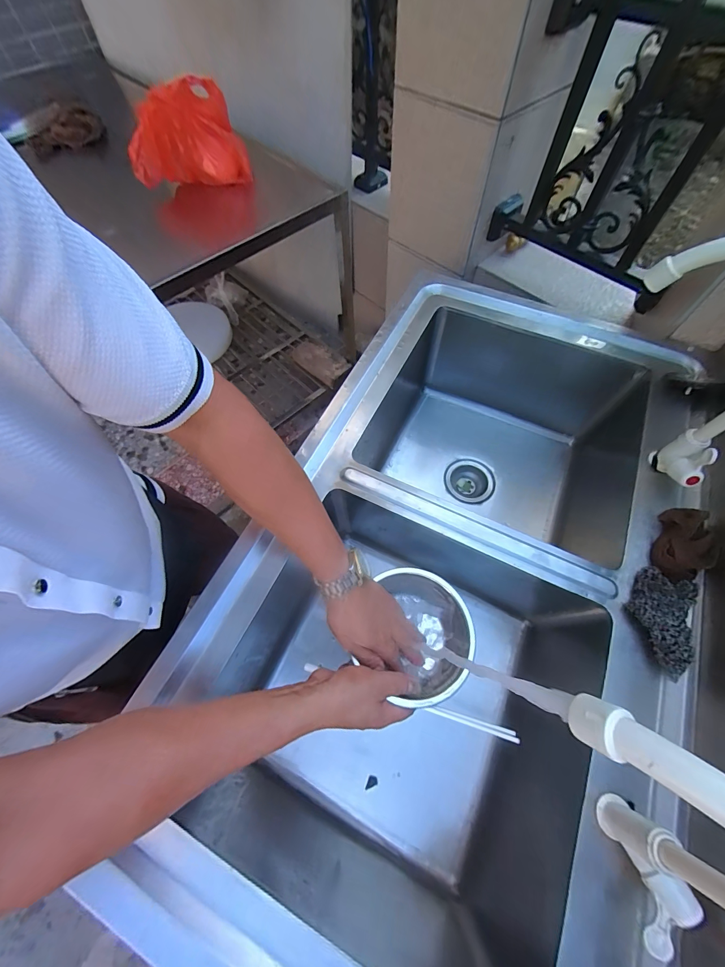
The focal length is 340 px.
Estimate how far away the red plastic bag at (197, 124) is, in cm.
76.3
